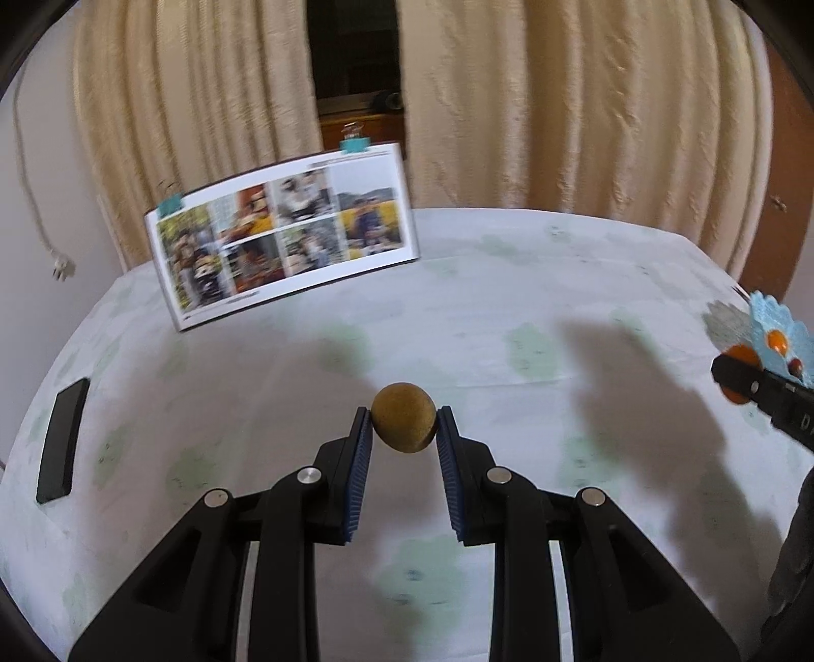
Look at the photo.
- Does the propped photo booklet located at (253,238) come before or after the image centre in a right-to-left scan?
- after
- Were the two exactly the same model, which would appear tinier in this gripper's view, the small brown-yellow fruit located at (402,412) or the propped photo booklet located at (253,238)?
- the propped photo booklet
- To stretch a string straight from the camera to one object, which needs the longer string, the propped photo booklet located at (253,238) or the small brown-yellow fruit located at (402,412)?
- the propped photo booklet
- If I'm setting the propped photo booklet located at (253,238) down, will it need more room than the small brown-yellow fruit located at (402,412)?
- yes
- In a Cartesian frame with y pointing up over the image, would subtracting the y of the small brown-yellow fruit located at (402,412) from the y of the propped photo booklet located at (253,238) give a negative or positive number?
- positive
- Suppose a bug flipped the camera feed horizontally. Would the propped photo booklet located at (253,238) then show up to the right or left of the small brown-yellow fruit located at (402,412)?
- right
